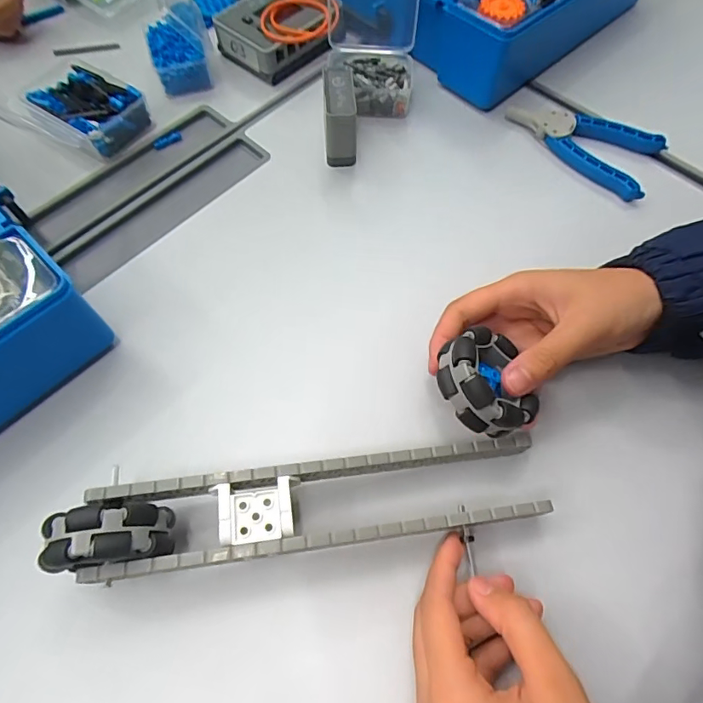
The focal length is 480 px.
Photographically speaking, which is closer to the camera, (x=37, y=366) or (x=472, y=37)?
(x=37, y=366)

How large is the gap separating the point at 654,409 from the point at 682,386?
0.096 ft

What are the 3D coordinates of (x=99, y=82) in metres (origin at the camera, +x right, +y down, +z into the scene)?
(-0.216, -0.229, 0.409)

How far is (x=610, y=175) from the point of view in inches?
15.06

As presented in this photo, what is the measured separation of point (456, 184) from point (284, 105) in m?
0.169

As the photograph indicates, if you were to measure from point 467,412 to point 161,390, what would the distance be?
209mm

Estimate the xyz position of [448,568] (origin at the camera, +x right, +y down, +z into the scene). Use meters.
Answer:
(0.050, 0.113, 0.249)

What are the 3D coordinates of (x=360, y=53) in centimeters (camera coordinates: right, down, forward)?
(0.8, -26.5, 42.4)

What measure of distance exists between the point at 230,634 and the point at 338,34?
512 mm

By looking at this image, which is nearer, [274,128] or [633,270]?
[633,270]

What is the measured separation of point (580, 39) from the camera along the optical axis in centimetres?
45.5

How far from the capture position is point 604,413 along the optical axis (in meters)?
0.316

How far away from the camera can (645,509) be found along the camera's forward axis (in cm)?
28.8

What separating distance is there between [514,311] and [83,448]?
0.288m

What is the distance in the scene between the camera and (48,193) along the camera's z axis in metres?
0.428

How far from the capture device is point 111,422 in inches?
12.50

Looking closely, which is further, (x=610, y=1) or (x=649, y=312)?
(x=610, y=1)

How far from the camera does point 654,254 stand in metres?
0.292

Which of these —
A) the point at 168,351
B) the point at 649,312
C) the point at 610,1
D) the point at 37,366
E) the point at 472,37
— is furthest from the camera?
the point at 610,1

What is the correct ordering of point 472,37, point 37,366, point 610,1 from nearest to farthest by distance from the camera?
point 37,366, point 472,37, point 610,1

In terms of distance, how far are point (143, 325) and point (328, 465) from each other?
17.6cm

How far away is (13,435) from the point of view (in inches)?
11.75

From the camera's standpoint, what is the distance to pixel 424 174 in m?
0.411
